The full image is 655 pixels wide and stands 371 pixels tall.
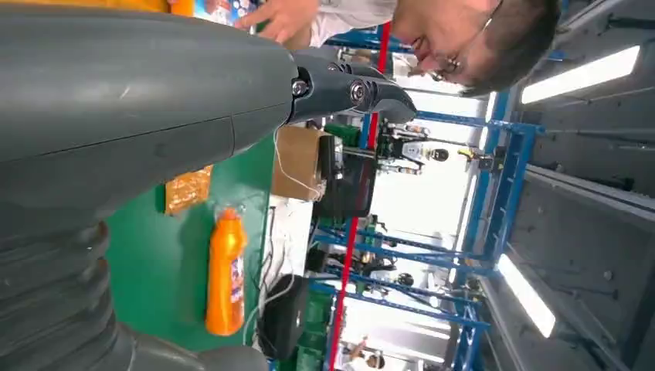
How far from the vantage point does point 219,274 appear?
65.4cm

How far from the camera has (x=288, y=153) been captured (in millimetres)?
902

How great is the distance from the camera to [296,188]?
90.6 cm

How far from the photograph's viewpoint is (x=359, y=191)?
178.1 centimetres

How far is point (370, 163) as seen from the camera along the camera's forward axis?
1.75 m

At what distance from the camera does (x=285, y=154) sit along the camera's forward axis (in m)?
0.90

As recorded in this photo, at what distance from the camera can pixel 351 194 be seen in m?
1.79
